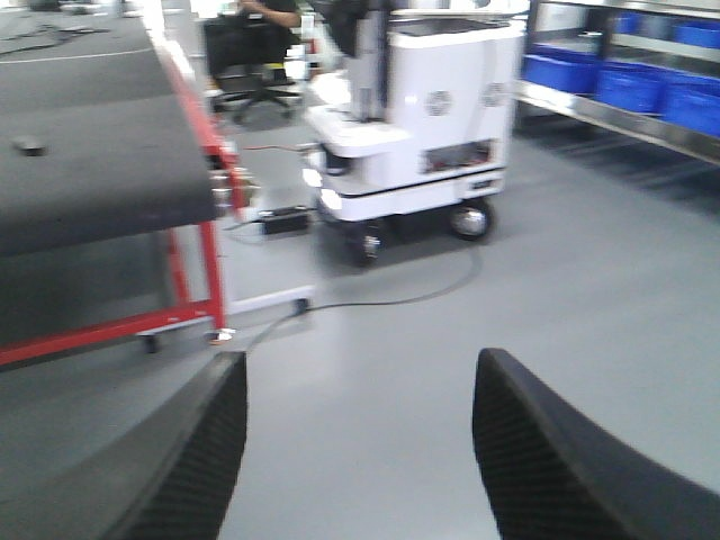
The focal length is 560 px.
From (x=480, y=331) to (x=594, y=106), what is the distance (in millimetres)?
1785

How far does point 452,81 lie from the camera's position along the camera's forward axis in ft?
6.374

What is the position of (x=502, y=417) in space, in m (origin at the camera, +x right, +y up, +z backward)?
(0.026, -0.030, -0.101)

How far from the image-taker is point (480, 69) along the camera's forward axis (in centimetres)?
196.4

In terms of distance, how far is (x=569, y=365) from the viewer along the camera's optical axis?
1.664m

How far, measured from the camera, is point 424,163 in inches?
81.26

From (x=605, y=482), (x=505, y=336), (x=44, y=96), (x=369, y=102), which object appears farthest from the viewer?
(x=369, y=102)

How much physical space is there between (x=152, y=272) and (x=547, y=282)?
150.3cm

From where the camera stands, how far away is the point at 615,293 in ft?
6.574

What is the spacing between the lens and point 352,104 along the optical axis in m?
2.098

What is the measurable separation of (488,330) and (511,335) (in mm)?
72

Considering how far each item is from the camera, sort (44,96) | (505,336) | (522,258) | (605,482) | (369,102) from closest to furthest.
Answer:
1. (605,482)
2. (44,96)
3. (505,336)
4. (369,102)
5. (522,258)

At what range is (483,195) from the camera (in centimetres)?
225.4

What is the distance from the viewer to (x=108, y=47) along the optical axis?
2.043 metres

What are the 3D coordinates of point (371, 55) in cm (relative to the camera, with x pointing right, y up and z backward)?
(4.5, 68.9, -194.8)

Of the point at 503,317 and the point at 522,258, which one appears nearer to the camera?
the point at 503,317

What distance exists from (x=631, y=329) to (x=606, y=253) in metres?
0.519

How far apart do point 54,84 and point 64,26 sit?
132.8 centimetres

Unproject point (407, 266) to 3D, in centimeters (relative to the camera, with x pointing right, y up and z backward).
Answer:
(19.3, -5.4, -219.1)

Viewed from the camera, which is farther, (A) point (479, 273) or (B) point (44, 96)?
(A) point (479, 273)

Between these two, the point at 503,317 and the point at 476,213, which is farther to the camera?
the point at 476,213

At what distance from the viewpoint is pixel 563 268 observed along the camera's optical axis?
2.160 metres

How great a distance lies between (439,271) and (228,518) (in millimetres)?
1205
